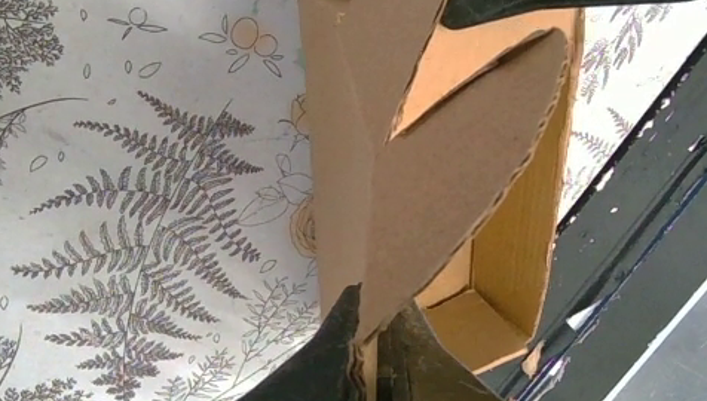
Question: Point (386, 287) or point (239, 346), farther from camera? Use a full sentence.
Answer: Comparing point (386, 287) with point (239, 346), the object at greater depth is point (239, 346).

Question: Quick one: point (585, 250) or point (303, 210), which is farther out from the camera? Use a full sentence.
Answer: Looking at point (303, 210) and point (585, 250), the one further back is point (585, 250).

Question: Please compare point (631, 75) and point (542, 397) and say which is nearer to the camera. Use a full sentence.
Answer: Looking at point (631, 75) and point (542, 397), the camera sits closer to point (631, 75).

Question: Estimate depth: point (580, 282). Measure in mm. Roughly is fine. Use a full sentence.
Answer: The camera is separated from point (580, 282) by 372 mm.

